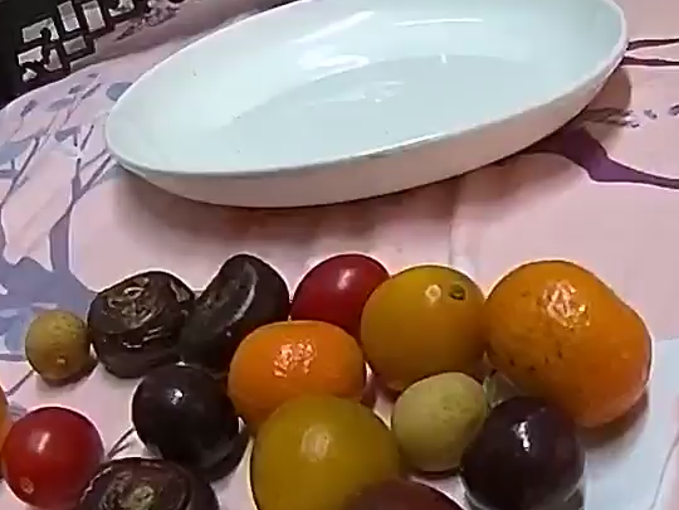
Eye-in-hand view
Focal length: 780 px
<question>Find the true width of the orange fruit at (571, 344). [metres] Roughly is fine. Just the number.</question>
<answer>0.04</answer>
<question>Give the depth of the dark red fruit at (54, 451) relative to the camera. [metres] Roughly is fine. Just the number.</question>
<answer>0.20</answer>
<question>Which of the white oval plate at (402, 82) and the orange fruit at (571, 344) is the camera farther from?</question>
<answer>white oval plate</answer>
<question>Estimate the distance that separates the dark red fruit at (54, 451) and the orange fruit at (571, 344). [metres] Roughly is fine. Just the number.</question>
<answer>0.14</answer>
